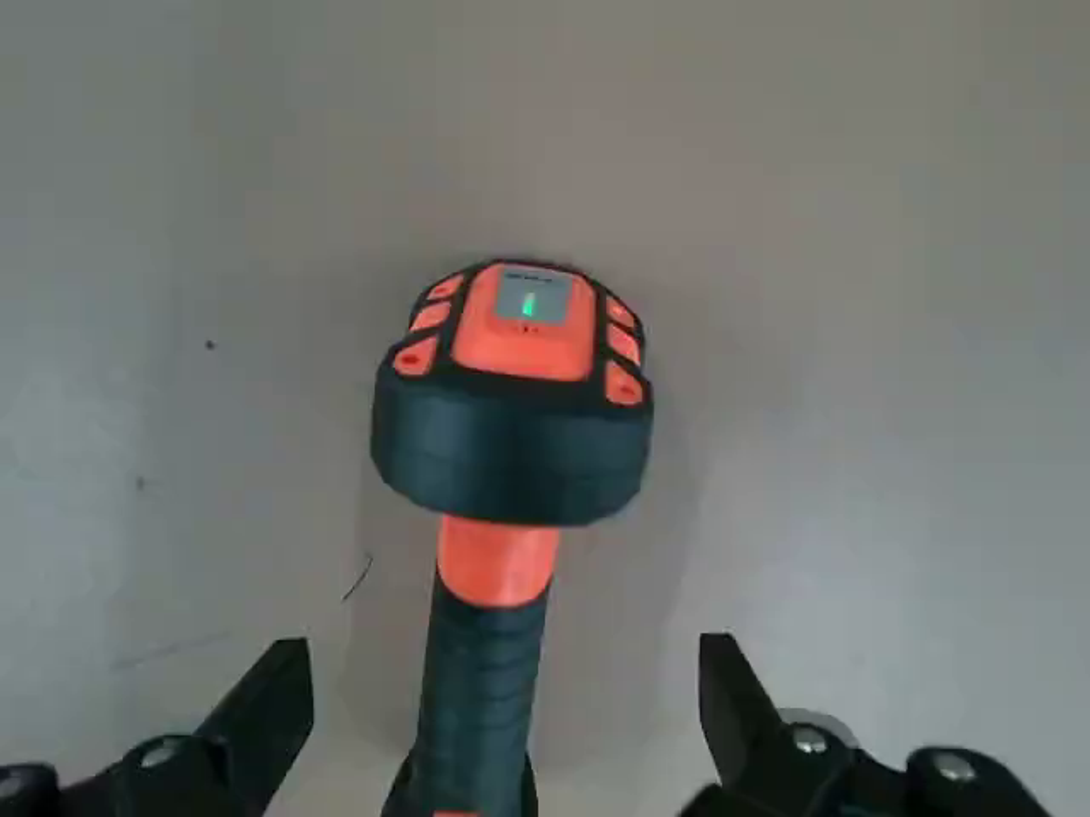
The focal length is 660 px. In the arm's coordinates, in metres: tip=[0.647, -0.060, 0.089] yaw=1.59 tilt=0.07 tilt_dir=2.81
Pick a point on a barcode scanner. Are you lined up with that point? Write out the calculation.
Barcode scanner: at (511, 390)
Where the gripper would land: (512, 628)
Gap right in the picture: about 0.001 m
Gap up in the picture: about 0.060 m
Picture right, in the arm's axes = (cos(yaw), sin(yaw)) = (cos(1.59), sin(1.59)) = (-0.019, 1.000)
Picture up, in the arm's axes = (-sin(yaw), cos(yaw)) = (-1.000, -0.019)
Move = gap right * picture right + gap up * picture up = 0.001 * (-0.019, 1.000) + 0.060 * (-1.000, -0.019) = (-0.060, 0.000) m
Goal = tip + move = (0.647, -0.060) + (-0.060, 0.000) = (0.587, -0.060) m
Distance to move = sqrt((-0.060)^2 + 0.000^2) = 0.060 m
Lined up (within 0.02 m)? 0.060 >= 0.02, so no
